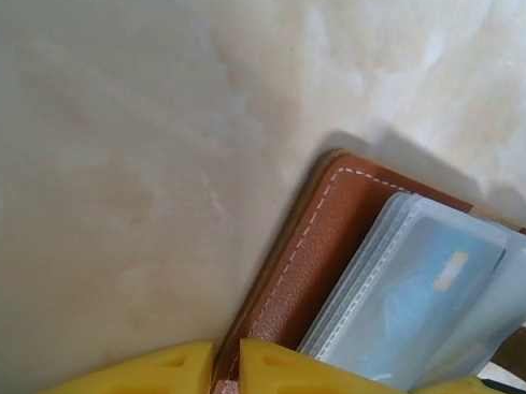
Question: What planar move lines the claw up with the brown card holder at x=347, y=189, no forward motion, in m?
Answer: Right by 0.024m, then up by 0.038m

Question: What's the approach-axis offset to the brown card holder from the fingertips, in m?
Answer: 0.007m

